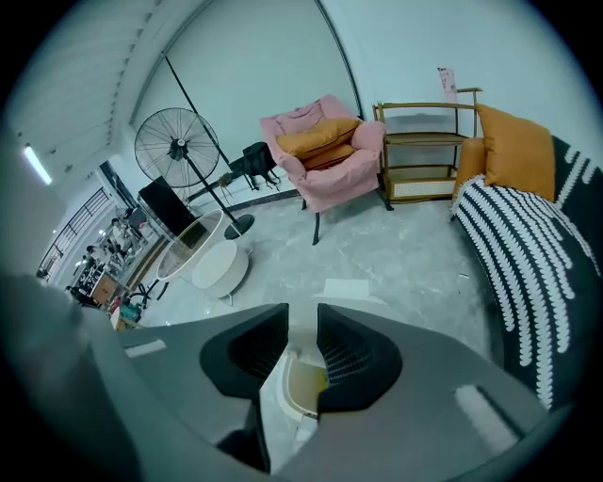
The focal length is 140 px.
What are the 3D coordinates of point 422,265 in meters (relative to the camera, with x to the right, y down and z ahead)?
(0.631, 0.153, 0.602)

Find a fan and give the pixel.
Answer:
(177, 148)

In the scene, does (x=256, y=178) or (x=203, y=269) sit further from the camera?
(x=256, y=178)

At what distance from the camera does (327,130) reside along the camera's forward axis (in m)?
0.708

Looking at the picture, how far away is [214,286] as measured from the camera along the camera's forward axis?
2.614 ft

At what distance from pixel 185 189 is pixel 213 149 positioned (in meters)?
1.917

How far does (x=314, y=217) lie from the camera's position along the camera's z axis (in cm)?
121.5

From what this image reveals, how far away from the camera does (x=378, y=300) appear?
26.4 cm

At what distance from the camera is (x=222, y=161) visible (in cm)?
175.0

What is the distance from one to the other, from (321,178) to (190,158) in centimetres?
128.1

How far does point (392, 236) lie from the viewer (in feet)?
2.611

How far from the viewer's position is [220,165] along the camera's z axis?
1.799m

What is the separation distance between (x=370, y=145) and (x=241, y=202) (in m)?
1.752

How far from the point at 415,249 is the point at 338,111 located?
1.080m

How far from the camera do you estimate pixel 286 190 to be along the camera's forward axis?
62.47 inches

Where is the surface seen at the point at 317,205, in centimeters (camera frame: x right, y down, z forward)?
(9.2, -18.7, 83.8)

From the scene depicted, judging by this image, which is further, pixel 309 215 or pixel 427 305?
pixel 309 215

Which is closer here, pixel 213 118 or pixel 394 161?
pixel 394 161
